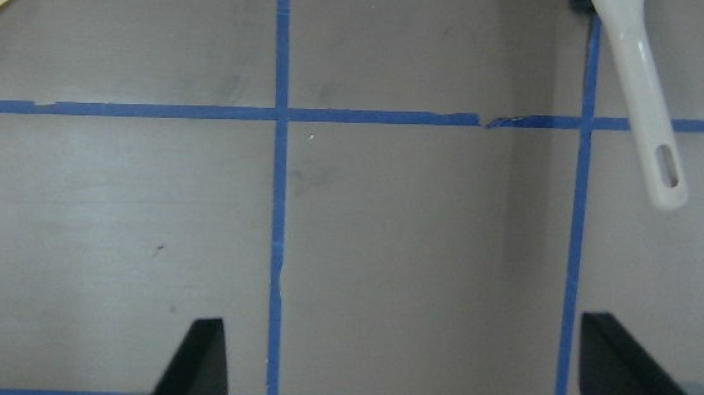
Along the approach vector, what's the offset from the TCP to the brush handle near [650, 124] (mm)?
220
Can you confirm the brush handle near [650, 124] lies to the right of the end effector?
yes
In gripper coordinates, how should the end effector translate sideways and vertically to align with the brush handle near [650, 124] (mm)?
right 178, up 34
